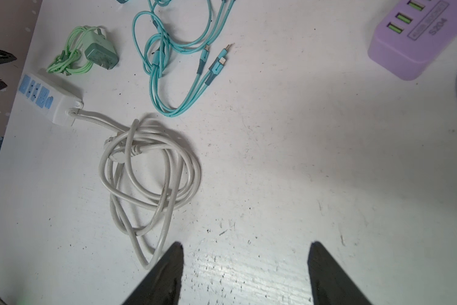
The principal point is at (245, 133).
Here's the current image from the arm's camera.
Operator: What would the camera-frame (x right, y forward, z up) coordinates of the white power strip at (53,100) be, in inches, if you shifted the origin to the gripper's fingertips?
Robot: (-13.5, 10.6, 4.1)
